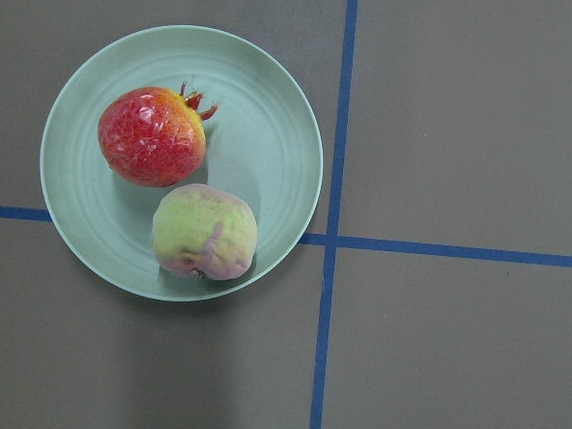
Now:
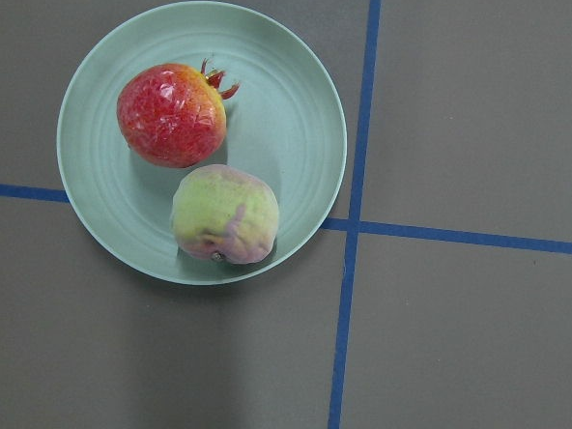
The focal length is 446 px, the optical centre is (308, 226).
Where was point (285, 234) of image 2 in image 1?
[264, 250]
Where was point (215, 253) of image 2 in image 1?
[194, 270]
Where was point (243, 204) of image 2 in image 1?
[220, 222]
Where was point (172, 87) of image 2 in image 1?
[151, 110]
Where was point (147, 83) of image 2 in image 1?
[126, 107]
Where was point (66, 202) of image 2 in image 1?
[49, 221]
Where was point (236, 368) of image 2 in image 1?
[218, 382]
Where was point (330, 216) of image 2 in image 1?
[309, 232]
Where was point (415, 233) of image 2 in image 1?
[392, 246]
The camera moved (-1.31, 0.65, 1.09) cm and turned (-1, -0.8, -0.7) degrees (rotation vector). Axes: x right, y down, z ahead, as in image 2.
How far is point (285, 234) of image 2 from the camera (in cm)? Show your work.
In image 1: (264, 250)
Lens distortion: small
With the camera's turn undone = (264, 250) rotated by (1, 0.8, 0.7) degrees = (270, 242)
Parallax in x = 270 - 285 = -15 px
Pixels from centre = 270 - 308 = -38 px
Depth = (focal length * move right - pixels from centre * move ahead) / parallax = (446 * (-1.31) - (-38) * 1.09) / (-15) = (-584.26 - (-41.42)) / (-15) = -542.84 / (-15) = 36.2 cm
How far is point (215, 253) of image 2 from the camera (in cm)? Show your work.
In image 1: (194, 270)
Lens distortion: small
With the camera's turn undone = (194, 270) rotated by (1, 0.8, 0.7) degrees = (200, 261)
Parallax in x = 200 - 215 = -15 px
Pixels from centre = 200 - 308 = -108 px
Depth = (focal length * move right - pixels from centre * move ahead) / parallax = (446 * (-1.31) - (-108) * 1.09) / (-15) = (-584.26 - (-117.72)) / (-15) = -466.54 / (-15) = 31.1 cm
